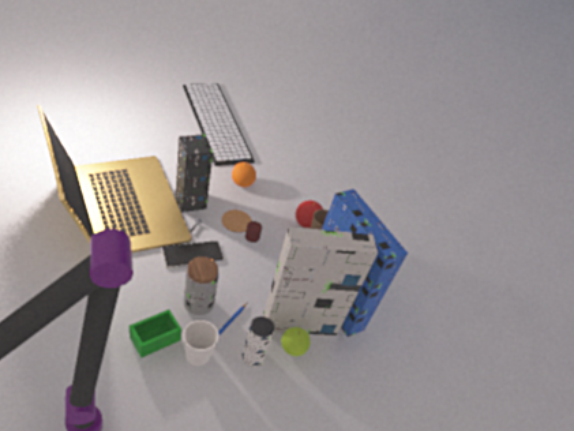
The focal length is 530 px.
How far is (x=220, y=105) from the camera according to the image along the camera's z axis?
1842 mm

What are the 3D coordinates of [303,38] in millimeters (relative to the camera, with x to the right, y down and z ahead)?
(68, -756, 2344)

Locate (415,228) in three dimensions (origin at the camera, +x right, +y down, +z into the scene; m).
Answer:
(0.387, 0.041, 1.613)

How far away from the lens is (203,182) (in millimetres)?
1414

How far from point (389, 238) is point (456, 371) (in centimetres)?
41.3

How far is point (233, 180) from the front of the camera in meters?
1.564

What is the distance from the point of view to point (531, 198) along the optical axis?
6.040ft

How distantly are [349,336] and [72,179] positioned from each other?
807 millimetres

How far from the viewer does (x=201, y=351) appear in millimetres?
1076

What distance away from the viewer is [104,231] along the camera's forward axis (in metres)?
0.668

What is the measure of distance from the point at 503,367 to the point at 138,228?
3.270 ft

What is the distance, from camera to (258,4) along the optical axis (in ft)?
8.188

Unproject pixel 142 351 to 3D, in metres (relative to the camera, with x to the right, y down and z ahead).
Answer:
(-0.313, 0.293, 1.107)

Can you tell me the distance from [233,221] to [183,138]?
0.268 metres

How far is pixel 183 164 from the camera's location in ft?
4.481

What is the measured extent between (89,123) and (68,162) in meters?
0.311

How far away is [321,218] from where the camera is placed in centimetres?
145.3
